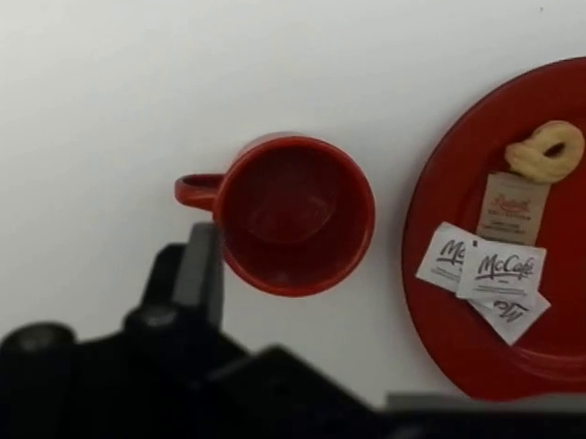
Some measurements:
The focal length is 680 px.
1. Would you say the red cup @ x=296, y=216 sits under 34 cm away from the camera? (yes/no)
no
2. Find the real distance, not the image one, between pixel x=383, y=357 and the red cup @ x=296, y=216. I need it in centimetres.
Approximately 12.5 cm.
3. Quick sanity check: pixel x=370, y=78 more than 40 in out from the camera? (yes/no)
no
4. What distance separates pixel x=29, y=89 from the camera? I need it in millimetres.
Pixel x=29, y=89 sits about 440 mm away.
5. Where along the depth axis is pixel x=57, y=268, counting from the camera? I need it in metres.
Around 0.468 m.
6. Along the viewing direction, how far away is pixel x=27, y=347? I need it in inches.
About 4.1 in from the camera.
